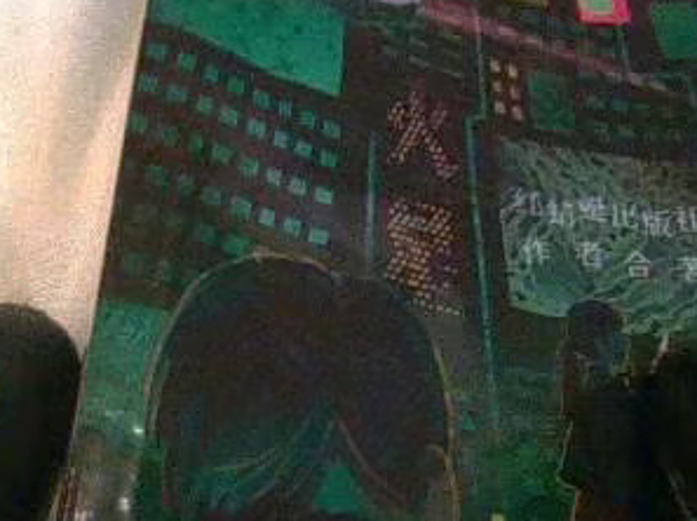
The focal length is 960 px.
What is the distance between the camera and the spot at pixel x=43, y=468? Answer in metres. approximately 0.079m
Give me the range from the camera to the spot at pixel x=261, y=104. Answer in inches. approximately 4.1in
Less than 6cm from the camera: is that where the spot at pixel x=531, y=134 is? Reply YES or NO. NO
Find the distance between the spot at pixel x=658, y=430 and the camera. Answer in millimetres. approximately 96mm
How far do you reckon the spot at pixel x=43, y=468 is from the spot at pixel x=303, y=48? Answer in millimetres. approximately 56mm
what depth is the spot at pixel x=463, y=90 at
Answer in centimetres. approximately 11.4cm
